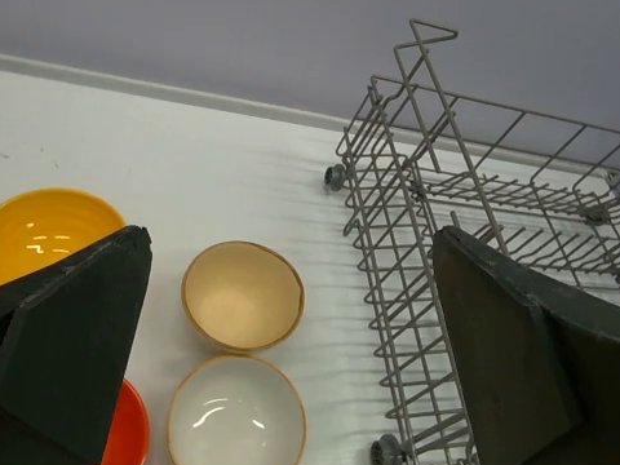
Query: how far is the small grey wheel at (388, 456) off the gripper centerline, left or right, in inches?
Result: right 3 inches
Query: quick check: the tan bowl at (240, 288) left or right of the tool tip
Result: left
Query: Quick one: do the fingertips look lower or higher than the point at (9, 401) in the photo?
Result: higher
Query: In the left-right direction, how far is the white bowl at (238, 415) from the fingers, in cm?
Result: left 6 centimetres
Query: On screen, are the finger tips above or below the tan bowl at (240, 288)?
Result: above
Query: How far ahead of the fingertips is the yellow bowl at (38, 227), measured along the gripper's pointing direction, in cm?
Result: 18 centimetres
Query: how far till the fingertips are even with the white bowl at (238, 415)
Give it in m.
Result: 0.04 metres
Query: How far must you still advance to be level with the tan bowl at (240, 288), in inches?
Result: 6 inches
